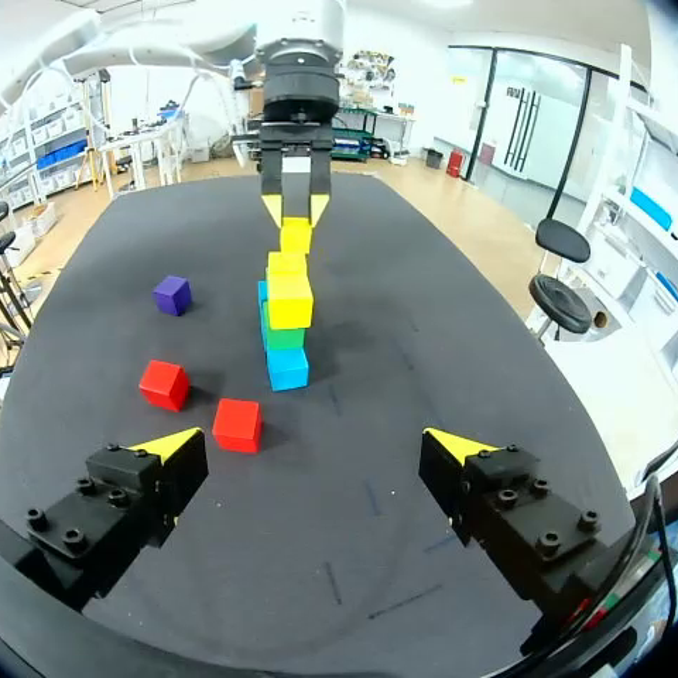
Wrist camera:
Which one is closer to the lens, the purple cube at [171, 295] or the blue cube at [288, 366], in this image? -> blue cube
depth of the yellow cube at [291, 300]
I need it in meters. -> 0.205
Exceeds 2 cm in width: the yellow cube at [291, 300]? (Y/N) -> Y.
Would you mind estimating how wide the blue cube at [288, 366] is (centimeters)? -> 3.3
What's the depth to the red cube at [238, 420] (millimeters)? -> 198
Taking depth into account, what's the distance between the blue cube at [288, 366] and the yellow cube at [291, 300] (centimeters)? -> 6.1
